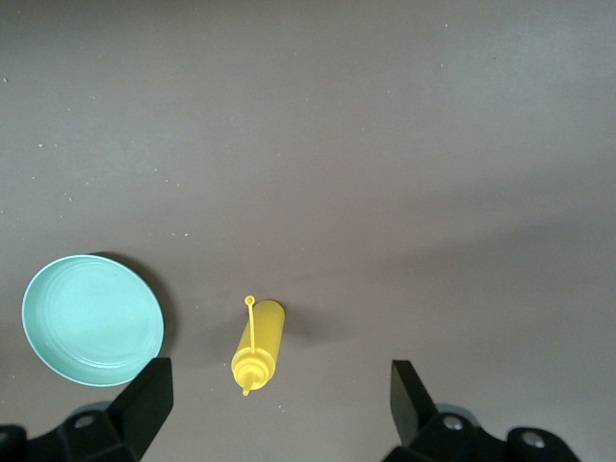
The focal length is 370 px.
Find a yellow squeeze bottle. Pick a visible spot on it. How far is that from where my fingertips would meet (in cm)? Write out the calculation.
Where the fingertips would meet: pixel (285, 368), depth: about 16.4 cm
Yellow squeeze bottle: pixel (253, 363), depth: about 38.4 cm
Forward = object depth - fingertip depth = 38.4 - 16.4 = 22.0 cm
Right of the fingertips: about -4.8 cm
Down from the fingertips: about 7.5 cm
Straight-line distance = sqrt(forward^2 + right^2 + down^2) = sqrt(22.0^2 + (-4.8)^2 + 7.5^2) = 23.7 cm
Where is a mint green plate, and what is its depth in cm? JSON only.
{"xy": [90, 315], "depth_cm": 53.5}
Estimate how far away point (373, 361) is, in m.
0.544
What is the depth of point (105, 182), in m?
0.501
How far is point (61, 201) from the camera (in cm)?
50.8
